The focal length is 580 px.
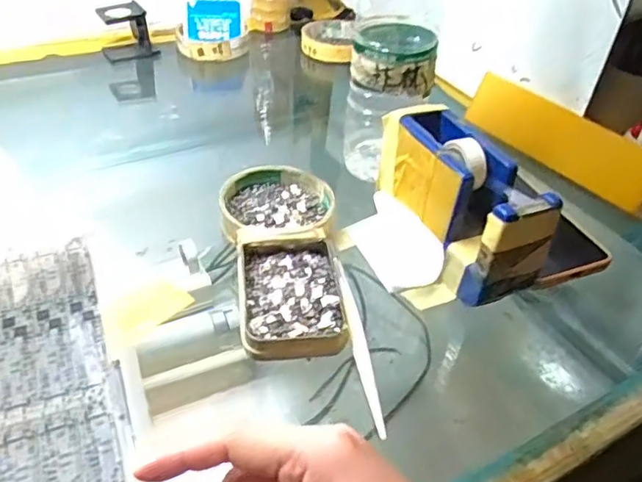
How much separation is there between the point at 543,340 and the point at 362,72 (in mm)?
339

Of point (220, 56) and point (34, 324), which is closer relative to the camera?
point (34, 324)

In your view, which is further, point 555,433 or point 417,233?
point 417,233

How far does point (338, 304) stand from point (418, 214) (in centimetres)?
9.2

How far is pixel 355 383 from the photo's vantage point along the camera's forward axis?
20.90 inches

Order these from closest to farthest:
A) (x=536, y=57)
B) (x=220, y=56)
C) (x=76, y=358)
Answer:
(x=76, y=358)
(x=536, y=57)
(x=220, y=56)

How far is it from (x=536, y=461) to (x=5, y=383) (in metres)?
0.282

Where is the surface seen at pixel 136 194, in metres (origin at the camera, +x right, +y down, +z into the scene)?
(-0.257, -0.065, 0.805)

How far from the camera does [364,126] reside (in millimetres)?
466

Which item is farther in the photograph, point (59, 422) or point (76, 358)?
point (76, 358)

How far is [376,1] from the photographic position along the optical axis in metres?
0.699

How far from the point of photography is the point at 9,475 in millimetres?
264

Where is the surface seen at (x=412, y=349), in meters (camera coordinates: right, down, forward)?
(0.089, 0.105, 0.559)

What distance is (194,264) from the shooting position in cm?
56.9

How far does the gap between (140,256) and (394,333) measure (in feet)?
0.951

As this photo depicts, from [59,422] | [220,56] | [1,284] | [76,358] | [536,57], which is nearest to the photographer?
[59,422]

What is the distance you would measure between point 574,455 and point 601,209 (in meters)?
0.269

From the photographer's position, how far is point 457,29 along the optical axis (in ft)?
2.023

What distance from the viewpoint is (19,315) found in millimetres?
342

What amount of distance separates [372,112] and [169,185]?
45.2cm

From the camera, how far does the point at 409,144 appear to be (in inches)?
15.43

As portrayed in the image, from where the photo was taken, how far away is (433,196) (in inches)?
15.04

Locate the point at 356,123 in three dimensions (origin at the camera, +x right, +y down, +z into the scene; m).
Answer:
(0.029, -0.095, 0.467)
